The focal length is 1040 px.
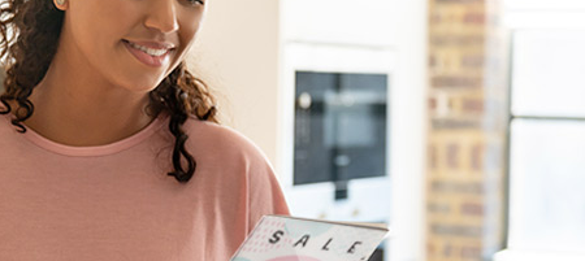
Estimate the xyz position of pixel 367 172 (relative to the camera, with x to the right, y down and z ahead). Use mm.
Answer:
(253, 141, 3529)

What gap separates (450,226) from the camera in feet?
13.9

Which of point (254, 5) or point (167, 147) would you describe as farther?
point (254, 5)

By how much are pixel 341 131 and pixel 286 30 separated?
0.49m

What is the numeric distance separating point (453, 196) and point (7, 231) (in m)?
3.55

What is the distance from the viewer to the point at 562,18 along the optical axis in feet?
14.0

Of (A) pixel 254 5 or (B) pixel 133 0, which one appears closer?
(B) pixel 133 0

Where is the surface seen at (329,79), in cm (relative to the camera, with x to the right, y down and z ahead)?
(11, -16, 320)

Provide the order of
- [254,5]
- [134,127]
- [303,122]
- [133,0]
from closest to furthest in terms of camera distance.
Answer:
[133,0], [134,127], [254,5], [303,122]

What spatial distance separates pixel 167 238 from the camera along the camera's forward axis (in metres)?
0.86

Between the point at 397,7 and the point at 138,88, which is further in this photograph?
the point at 397,7

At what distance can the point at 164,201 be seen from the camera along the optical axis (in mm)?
862

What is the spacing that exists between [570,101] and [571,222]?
1.64ft

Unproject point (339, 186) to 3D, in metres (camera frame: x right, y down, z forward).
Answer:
(0.15, 0.18, 3.29)

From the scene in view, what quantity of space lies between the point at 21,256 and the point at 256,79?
1342mm

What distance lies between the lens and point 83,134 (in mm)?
828

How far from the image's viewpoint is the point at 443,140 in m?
4.25

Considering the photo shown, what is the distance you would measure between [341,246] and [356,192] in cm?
265

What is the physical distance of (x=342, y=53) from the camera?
3.28 meters

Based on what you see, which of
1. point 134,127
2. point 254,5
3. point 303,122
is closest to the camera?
point 134,127

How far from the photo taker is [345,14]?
3369 millimetres

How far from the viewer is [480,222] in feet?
13.8

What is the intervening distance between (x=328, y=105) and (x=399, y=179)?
2.97 feet
